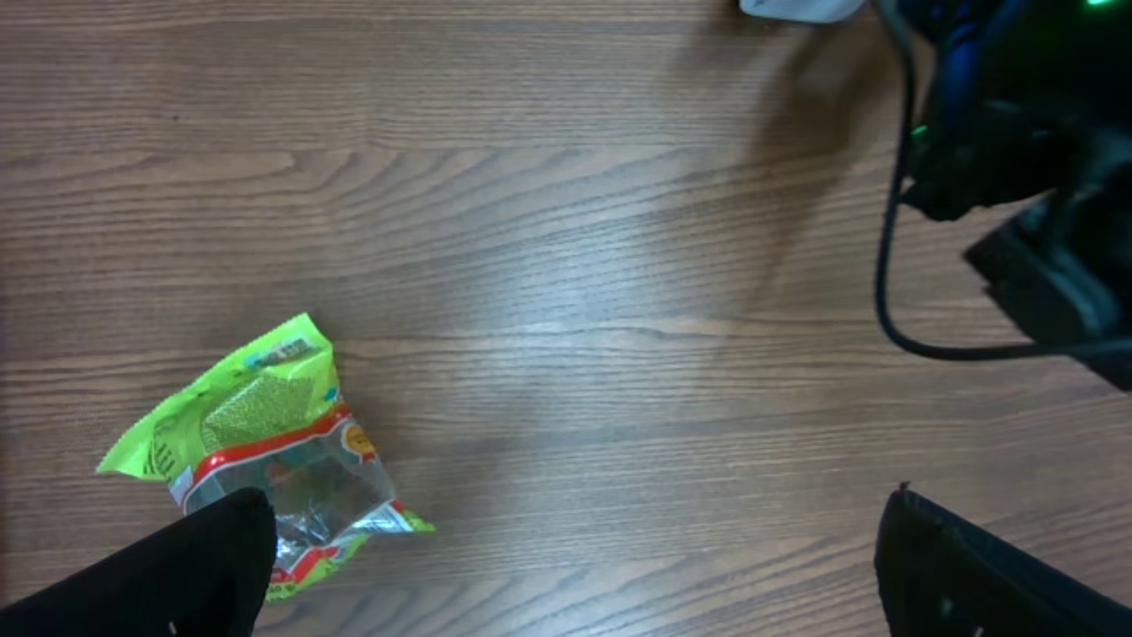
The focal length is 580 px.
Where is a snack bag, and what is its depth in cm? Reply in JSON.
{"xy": [257, 430], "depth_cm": 30.8}
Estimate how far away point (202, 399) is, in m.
0.305
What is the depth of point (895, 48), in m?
0.433
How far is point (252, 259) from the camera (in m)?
0.360
